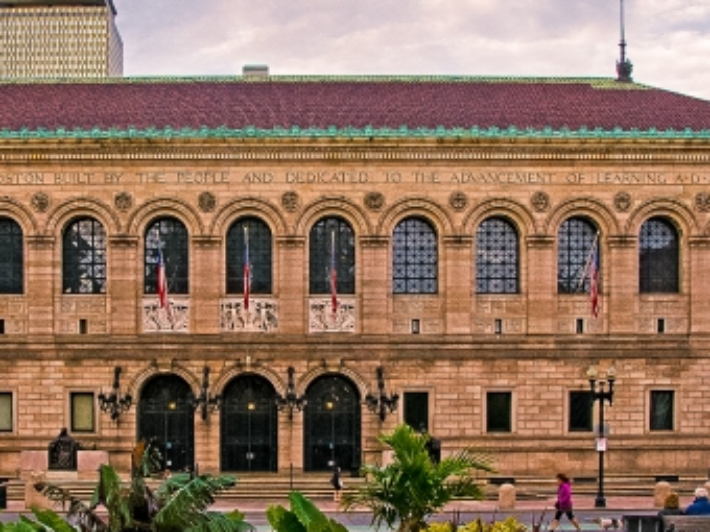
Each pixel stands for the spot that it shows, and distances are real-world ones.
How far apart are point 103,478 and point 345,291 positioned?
22611 millimetres

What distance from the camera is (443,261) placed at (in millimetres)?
42528

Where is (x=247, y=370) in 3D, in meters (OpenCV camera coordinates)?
(-3.95, 3.82, 41.94)

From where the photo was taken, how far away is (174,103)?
149 ft

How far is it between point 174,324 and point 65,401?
15.9ft

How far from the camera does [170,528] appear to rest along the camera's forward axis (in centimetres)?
1989

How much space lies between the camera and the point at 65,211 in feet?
137

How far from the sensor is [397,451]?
2173 centimetres

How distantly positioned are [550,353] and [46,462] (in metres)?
18.6

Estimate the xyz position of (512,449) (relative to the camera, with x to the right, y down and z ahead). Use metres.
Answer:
(5.76, 6.74, 42.73)

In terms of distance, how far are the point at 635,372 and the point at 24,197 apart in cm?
2348

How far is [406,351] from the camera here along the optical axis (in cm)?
4240

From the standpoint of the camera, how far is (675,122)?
4459 cm

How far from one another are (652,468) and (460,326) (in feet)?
28.9

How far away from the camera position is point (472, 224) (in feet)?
140

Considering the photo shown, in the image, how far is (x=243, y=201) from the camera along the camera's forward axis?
138 feet

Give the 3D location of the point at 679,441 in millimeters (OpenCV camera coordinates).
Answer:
(11901, 6441, 43219)

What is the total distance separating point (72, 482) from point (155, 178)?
11360 millimetres
